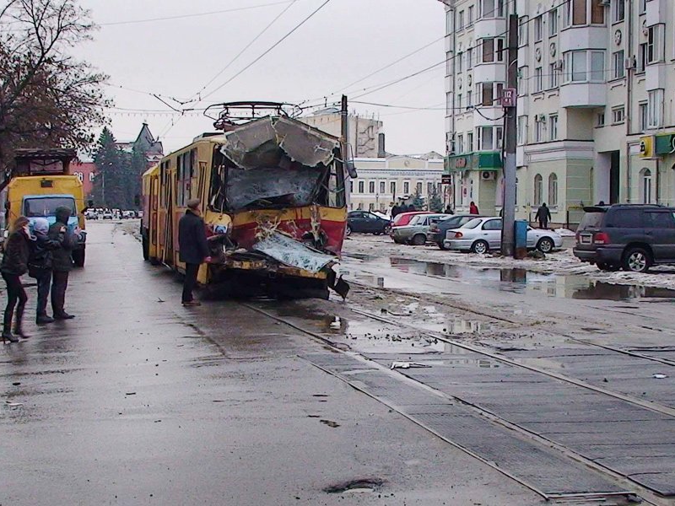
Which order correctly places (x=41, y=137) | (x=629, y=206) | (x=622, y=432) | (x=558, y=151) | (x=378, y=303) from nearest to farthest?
(x=622, y=432) → (x=378, y=303) → (x=629, y=206) → (x=41, y=137) → (x=558, y=151)

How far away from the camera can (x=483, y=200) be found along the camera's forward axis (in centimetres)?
6446

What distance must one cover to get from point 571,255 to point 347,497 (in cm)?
2978

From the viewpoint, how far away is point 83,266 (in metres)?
29.5

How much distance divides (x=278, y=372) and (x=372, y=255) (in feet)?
87.4

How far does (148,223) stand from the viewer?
31.1m

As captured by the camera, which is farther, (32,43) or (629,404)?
(32,43)

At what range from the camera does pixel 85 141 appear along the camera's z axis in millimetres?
43894

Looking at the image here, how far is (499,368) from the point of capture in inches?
408

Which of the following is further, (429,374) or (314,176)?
(314,176)

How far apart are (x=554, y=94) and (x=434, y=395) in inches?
1867

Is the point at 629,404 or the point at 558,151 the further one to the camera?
the point at 558,151

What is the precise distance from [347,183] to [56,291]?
20.2 feet

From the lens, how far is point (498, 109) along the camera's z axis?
63132mm

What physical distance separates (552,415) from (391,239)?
140ft

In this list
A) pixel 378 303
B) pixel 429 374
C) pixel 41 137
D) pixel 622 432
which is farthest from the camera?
pixel 41 137

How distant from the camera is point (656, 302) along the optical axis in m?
18.6

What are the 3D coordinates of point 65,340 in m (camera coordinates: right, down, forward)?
(-3.47, 1.11, 13.09)

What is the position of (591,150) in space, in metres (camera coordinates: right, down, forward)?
(13.25, -5.34, 52.79)

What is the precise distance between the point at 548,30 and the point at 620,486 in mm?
51255

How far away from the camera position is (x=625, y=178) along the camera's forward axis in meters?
47.9

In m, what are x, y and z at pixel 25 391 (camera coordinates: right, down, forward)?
(-2.85, 1.27, 9.40)

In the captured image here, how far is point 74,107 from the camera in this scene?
141ft
